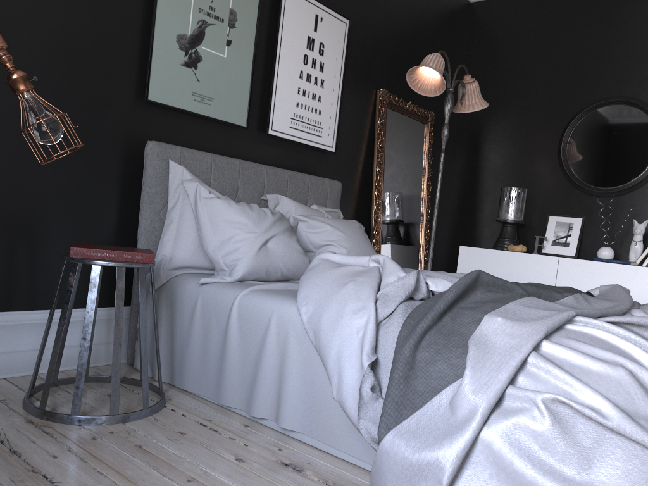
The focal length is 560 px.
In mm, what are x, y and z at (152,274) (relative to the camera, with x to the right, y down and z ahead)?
(-788, 95, 2573)

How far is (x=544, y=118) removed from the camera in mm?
5576

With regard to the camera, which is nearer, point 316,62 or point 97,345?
point 97,345

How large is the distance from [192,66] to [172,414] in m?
2.05

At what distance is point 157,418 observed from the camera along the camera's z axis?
2.47 m

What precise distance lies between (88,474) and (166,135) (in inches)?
82.2

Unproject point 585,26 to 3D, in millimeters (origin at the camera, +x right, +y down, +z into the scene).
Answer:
(2495, -2173, 5363)

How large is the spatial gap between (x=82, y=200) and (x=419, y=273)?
6.10 feet

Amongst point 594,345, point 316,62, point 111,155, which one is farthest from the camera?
point 316,62

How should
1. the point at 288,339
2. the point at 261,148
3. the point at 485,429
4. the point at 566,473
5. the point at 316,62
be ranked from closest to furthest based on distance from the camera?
the point at 566,473 → the point at 485,429 → the point at 288,339 → the point at 261,148 → the point at 316,62

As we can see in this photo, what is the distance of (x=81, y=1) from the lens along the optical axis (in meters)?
2.90

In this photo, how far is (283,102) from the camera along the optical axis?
4.03m

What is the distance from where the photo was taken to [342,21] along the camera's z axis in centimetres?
443

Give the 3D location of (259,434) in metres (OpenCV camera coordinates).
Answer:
(-0.28, 0.78, 2.42)

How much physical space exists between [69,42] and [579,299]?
9.14ft

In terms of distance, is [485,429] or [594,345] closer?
[485,429]

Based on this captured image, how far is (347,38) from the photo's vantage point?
4.49 metres

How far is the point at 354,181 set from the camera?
16.0ft

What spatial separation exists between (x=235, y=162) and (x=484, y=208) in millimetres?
3243

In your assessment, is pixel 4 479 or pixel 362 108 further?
pixel 362 108

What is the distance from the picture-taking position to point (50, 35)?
280 cm

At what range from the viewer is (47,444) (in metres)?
2.09

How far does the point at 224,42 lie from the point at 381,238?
2.20 metres
